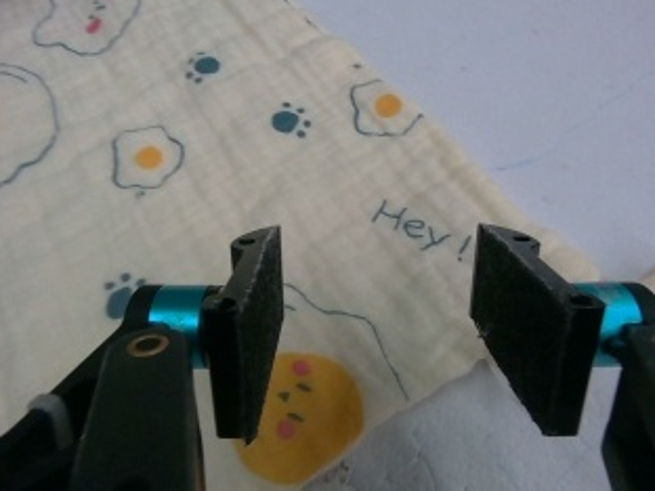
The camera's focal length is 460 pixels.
Input: Next: pixel (521, 59) or pixel (609, 240), which is closer to the camera?
Options: pixel (609, 240) | pixel (521, 59)
Output: pixel (609, 240)
Input: Next: pixel (433, 76) or pixel (511, 429), which is closer to the camera?
Options: pixel (511, 429) | pixel (433, 76)
Output: pixel (511, 429)
Input: Next: pixel (326, 334) or pixel (110, 231), which is closer to the camera?
Options: pixel (110, 231) | pixel (326, 334)
Output: pixel (326, 334)
Input: Tell me the distance between the camera and pixel (360, 231).
Options: 0.700 m | 0.323 m | 0.149 m
Output: 0.149 m
Input: how far pixel (433, 76) from pixel (326, 334)
Options: 0.112 m | 0.188 m
Output: 0.112 m
Input: Pixel (360, 231) and pixel (110, 231): distance?
Options: 0.179 m | 0.380 m | 0.085 m
Output: 0.085 m
